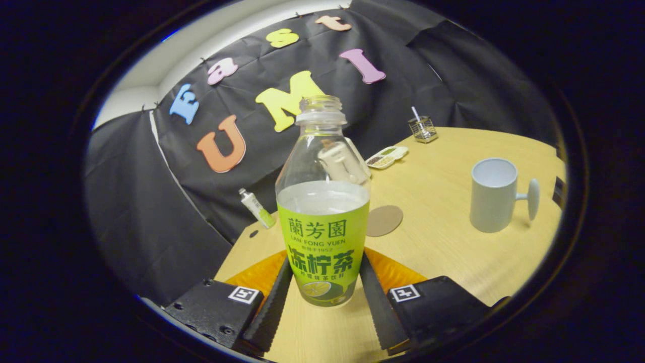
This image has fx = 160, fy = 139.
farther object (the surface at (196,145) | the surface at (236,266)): surface at (196,145)
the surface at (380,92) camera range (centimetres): 64.7
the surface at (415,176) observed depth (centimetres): 40.9
